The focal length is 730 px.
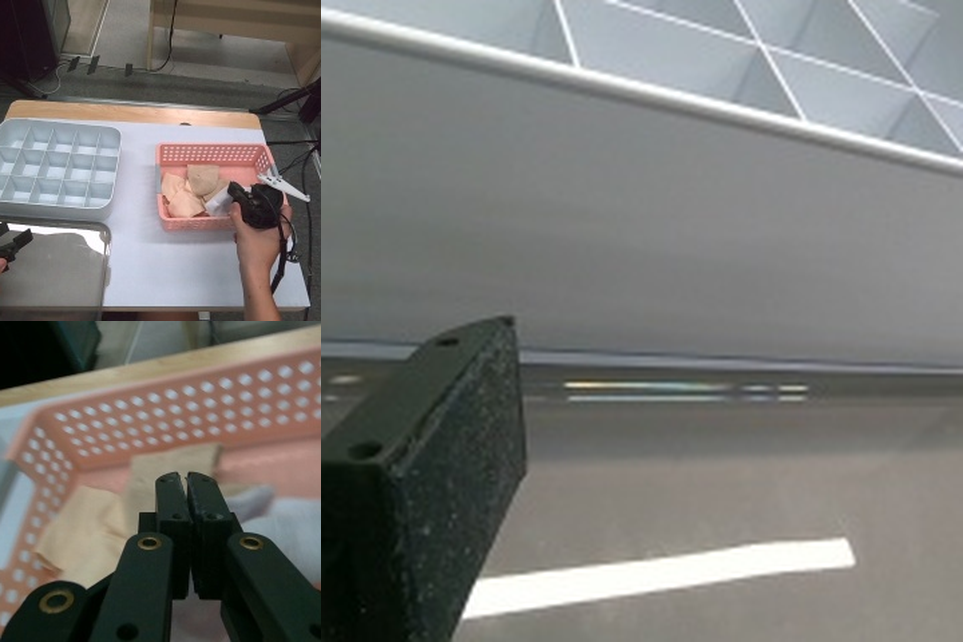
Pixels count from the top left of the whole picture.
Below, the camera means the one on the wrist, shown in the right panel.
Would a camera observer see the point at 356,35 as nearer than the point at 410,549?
No

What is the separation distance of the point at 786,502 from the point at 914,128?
0.443 ft

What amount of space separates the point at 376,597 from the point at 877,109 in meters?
0.219

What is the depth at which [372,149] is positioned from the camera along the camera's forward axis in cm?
12.4

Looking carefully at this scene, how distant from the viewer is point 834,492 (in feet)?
0.595

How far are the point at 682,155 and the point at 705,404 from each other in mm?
72

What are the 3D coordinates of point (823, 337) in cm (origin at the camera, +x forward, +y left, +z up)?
(19.9, -5.1, -0.5)

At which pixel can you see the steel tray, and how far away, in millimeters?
(705,620), 147 millimeters

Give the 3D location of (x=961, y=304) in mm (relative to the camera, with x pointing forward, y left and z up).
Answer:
(199, -90, 5)

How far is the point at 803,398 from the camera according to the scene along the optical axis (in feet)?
0.654

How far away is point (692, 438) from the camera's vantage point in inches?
6.97

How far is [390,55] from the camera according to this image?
4.40 inches

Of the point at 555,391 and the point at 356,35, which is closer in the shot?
the point at 356,35

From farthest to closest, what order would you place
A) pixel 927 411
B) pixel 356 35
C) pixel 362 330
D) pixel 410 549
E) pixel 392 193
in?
pixel 927 411 > pixel 362 330 > pixel 392 193 > pixel 356 35 > pixel 410 549

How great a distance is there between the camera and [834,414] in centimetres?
19.9

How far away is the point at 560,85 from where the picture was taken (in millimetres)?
121

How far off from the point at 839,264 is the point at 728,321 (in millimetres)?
31

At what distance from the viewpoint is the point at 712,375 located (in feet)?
0.632
